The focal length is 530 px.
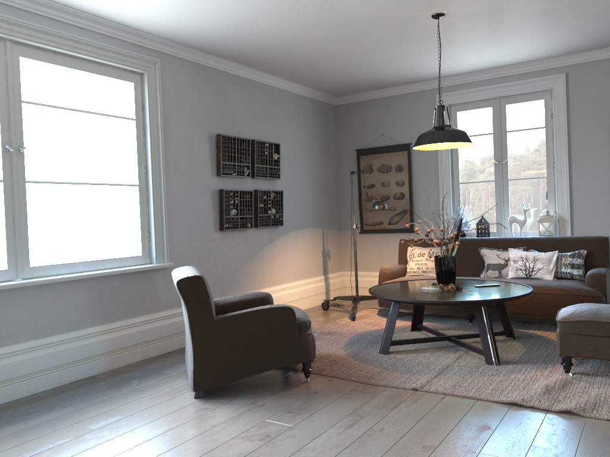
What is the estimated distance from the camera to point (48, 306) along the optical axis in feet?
12.3

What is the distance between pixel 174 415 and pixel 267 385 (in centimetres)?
70

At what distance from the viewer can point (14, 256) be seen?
3.60 m

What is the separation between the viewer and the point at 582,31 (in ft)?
16.1

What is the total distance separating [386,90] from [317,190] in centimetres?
156

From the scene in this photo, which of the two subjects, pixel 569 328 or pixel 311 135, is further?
pixel 311 135

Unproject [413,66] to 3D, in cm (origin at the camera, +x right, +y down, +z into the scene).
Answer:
(120, -175, 582)

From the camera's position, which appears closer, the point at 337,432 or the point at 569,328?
the point at 337,432

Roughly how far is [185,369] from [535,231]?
4.14 meters

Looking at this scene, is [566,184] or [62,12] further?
[566,184]

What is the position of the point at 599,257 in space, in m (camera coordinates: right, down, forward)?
(2.81, 0.31, 5.05)

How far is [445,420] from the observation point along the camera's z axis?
2843mm

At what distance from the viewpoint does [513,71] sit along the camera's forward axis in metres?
5.98

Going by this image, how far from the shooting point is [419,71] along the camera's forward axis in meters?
6.05

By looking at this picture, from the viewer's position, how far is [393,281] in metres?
5.56

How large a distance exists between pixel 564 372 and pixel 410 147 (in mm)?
3730

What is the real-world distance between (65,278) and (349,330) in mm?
2523

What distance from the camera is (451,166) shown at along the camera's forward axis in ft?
21.2

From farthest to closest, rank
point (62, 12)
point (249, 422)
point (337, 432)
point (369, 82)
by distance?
point (369, 82) > point (62, 12) > point (249, 422) > point (337, 432)

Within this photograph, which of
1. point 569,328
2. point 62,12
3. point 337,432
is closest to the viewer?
point 337,432

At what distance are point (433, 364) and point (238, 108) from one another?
10.7ft

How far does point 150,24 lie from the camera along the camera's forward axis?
427 centimetres

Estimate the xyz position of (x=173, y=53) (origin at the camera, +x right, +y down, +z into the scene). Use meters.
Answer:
(-1.20, -1.55, 4.79)
